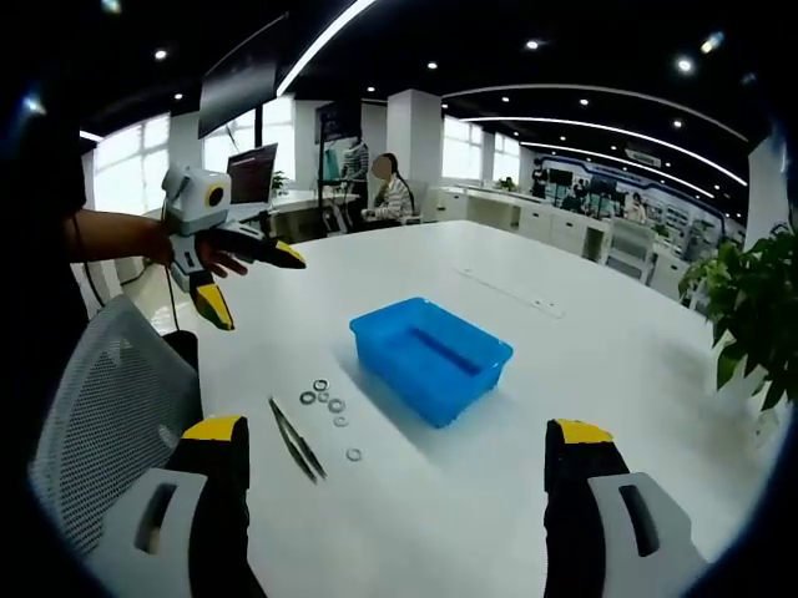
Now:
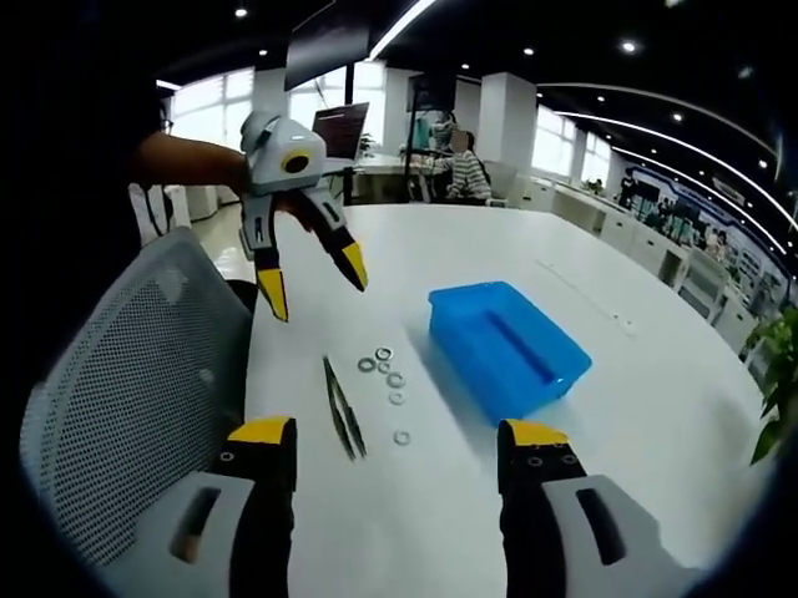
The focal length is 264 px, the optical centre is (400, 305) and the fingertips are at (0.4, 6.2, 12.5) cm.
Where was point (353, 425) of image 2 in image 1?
[308, 452]
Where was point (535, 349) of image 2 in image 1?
[458, 351]
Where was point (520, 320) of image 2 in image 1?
[439, 328]
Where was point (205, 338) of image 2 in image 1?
[159, 398]
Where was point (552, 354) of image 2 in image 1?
[474, 351]
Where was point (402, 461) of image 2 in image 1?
[358, 475]
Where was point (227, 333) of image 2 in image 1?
[178, 392]
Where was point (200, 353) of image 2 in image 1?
[156, 412]
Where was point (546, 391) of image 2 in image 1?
[474, 386]
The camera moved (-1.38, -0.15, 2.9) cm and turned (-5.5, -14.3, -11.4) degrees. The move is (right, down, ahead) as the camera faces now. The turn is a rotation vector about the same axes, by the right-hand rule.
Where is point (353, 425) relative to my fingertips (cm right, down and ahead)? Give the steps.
Match in image 1: (308, 452)
Lens distortion: too large to triangulate
Depth by eye ≈ 21.1 cm
Right of the camera ≈ -4.2 cm
Down from the camera ≈ 10.5 cm
Offset = (right, down, depth) - fingertips = (-4.2, 10.5, 21.1) - (0.4, 6.2, 12.5) = (-4.6, 4.3, 8.6) cm
Between the fingers? no
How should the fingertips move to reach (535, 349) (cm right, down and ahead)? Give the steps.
Match in image 1: (458, 351)
Lens distortion: too large to triangulate
Depth by eye ≈ 29.0 cm
Right of the camera ≈ 16.4 cm
Down from the camera ≈ 5.4 cm
Offset = (right, down, depth) - fingertips = (16.4, 5.4, 29.0) - (0.4, 6.2, 12.5) = (16.0, -0.8, 16.5) cm
Between the fingers? no
